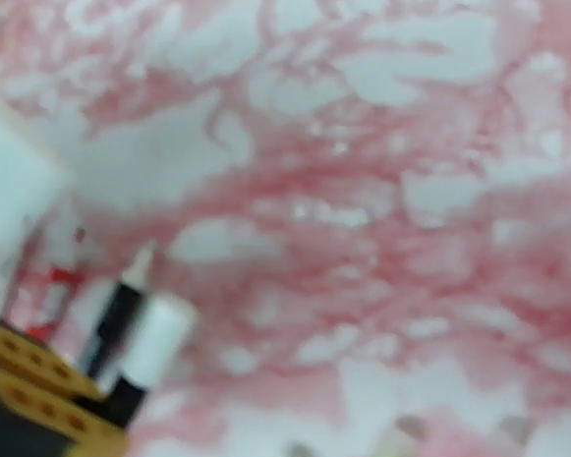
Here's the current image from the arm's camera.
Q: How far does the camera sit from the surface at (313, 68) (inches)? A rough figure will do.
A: The surface at (313, 68) sits about 14 in away.
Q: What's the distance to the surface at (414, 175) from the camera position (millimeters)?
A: It's about 296 mm away.
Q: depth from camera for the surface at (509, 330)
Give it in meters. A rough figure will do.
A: About 0.25 m from the camera.
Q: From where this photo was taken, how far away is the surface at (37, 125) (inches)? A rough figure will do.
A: 17 in or so.
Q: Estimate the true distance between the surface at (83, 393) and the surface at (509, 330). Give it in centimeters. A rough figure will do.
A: Looks like 17 cm.
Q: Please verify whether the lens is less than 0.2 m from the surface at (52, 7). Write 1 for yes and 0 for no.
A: 0
